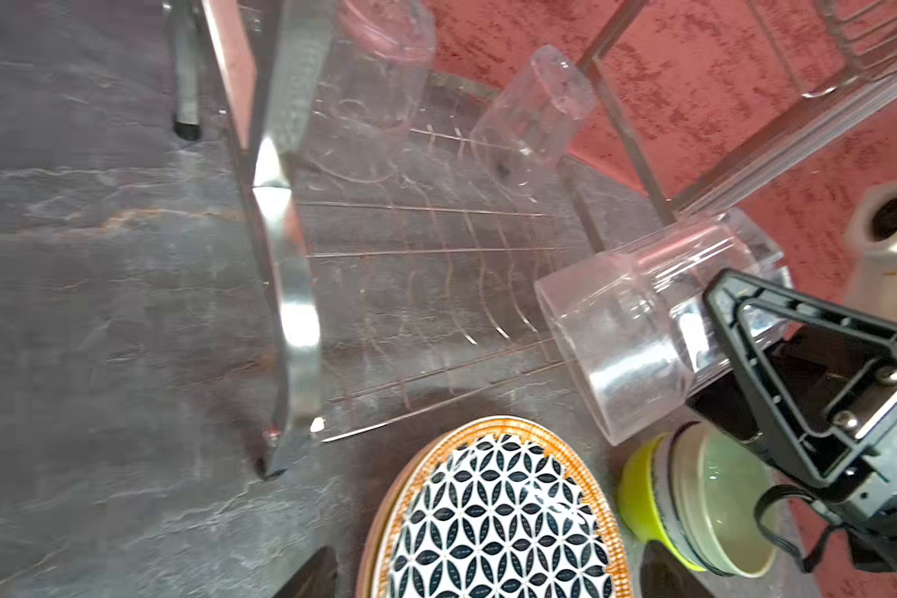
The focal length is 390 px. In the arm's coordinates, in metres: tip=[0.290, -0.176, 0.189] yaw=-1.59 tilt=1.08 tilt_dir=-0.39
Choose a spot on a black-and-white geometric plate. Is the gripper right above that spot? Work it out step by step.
Black-and-white geometric plate: at (503, 562)
Going straight down, the gripper lands at: (308, 572)
Offset right in the image ≈ 0.124 m
Offset up in the image ≈ 0.004 m
Image right, in the arm's axes = (cos(yaw), sin(yaw)) = (cos(-1.59), sin(-1.59)) = (-0.019, -1.000)
Image up, in the arm's axes = (-sin(yaw), cos(yaw)) = (1.000, -0.019)
Move = offset right × image right + offset up × image up = 0.124 × (-0.019, -1.000) + 0.004 × (1.000, -0.019) = (0.002, -0.124) m
Target = tip + move = (0.290, -0.176) + (0.002, -0.124) = (0.292, -0.300) m
Length of the move = √(0.002² + (-0.124)²) = 0.124 m
Lined up (within 0.02 m)? 0.124 ≥ 0.02, so no
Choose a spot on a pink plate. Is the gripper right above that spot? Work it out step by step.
Pink plate: at (368, 576)
Going straight down, the gripper lands at: (308, 572)
Offset right in the image ≈ 0.020 m
Offset up in the image ≈ -0.003 m
Image right, in the arm's axes = (cos(yaw), sin(yaw)) = (cos(-1.59), sin(-1.59)) = (-0.019, -1.000)
Image up, in the arm's axes = (-sin(yaw), cos(yaw)) = (1.000, -0.019)
Move = offset right × image right + offset up × image up = 0.020 × (-0.019, -1.000) + (-0.003) × (1.000, -0.019) = (-0.003, -0.020) m
Target = tip + move = (0.290, -0.176) + (-0.003, -0.020) = (0.287, -0.196) m
Length of the move = √((-0.003)² + (-0.020)²) = 0.02022 m
Lined up (within 0.02 m)? 0.02022 ≥ 0.02, so no
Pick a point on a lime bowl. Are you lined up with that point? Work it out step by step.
Lime bowl: at (642, 497)
Going straight down, the gripper lands at: (308, 572)
Offset right in the image ≈ 0.253 m
Offset up in the image ≈ 0.052 m
Image right, in the arm's axes = (cos(yaw), sin(yaw)) = (cos(-1.59), sin(-1.59)) = (-0.019, -1.000)
Image up, in the arm's axes = (-sin(yaw), cos(yaw)) = (1.000, -0.019)
Move = offset right × image right + offset up × image up = 0.253 × (-0.019, -1.000) + 0.052 × (1.000, -0.019) = (0.047, -0.254) m
Target = tip + move = (0.290, -0.176) + (0.047, -0.254) = (0.337, -0.430) m
Length of the move = √(0.047² + (-0.254)²) = 0.258 m
Lined up (within 0.02 m)? 0.258 ≥ 0.02, so no
